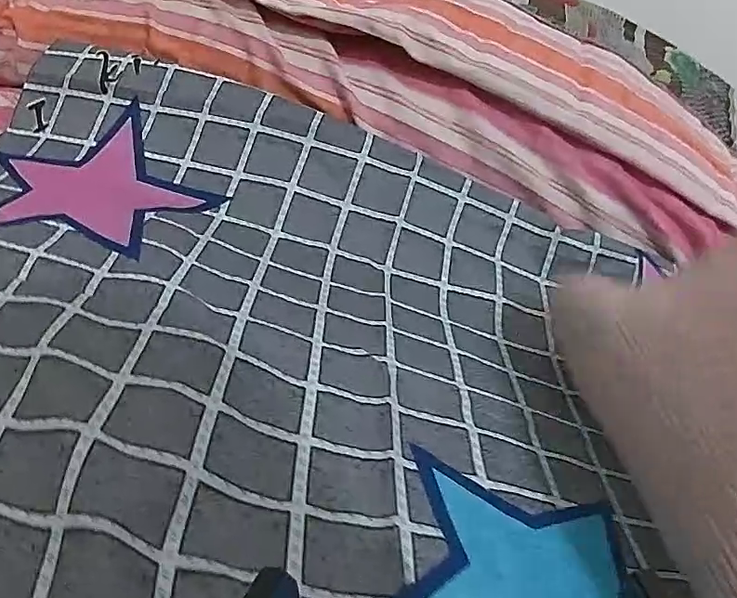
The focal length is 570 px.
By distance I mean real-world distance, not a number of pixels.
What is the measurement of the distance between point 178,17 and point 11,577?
448mm

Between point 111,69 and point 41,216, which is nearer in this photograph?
point 41,216

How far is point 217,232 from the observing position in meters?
0.376

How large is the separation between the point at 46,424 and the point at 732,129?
2.320 ft

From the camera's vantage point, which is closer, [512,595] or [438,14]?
[512,595]

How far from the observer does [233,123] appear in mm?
417

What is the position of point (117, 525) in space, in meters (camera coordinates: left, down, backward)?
(0.085, 0.068, -0.164)

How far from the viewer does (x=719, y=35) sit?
0.584 metres

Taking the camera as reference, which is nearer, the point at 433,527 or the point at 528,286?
the point at 433,527

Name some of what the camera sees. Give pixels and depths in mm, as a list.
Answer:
- bunched-up striped blanket (301, 20): 437 mm
- pink star (96, 189): 365 mm

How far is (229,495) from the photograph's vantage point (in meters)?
0.194

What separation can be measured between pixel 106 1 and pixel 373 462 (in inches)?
18.68

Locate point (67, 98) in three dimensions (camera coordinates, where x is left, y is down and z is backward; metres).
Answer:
(0.247, -0.175, -0.402)

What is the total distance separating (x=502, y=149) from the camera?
1.501 ft

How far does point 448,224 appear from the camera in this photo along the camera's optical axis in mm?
436

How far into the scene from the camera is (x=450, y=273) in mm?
423

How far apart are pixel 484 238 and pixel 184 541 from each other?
33.8 cm

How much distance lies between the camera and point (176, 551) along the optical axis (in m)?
0.165
